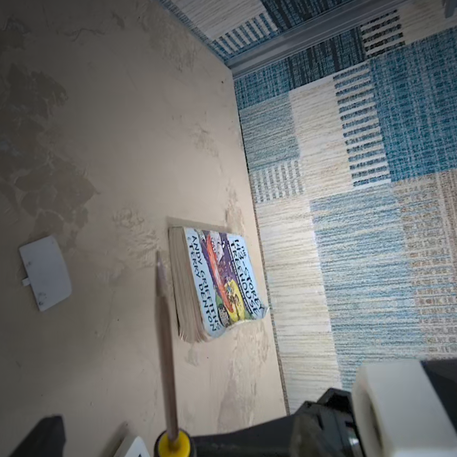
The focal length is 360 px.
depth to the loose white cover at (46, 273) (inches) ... 11
